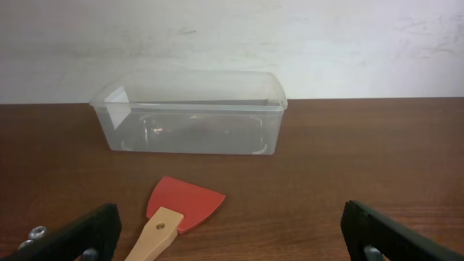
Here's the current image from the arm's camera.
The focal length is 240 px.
[request] Give me the side offset to the orange wooden-handled scraper, measured from the fingertips. Tell me briefly.
[reply] 6.3 cm left, approximately.
[request] Camera view: the wooden handle left or right of the gripper? Tell me briefly.
[reply] Left, that's it.
[request] Along the approach vector, what's the offset from the TCP to the wooden handle? Tell me briefly.
[reply] Roughly 11.0 cm.
[request] Looking at the wrist feed, should the fingers be moved up or down to point at the wooden handle? Answer in a sentence.
[reply] Shift down.
